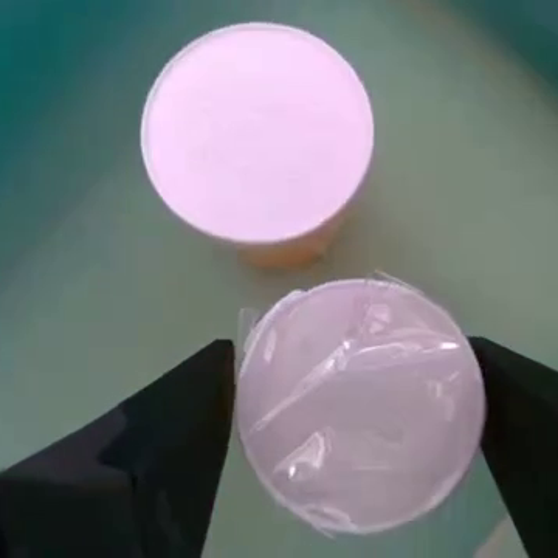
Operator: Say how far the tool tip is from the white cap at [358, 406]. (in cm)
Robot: 2.4cm
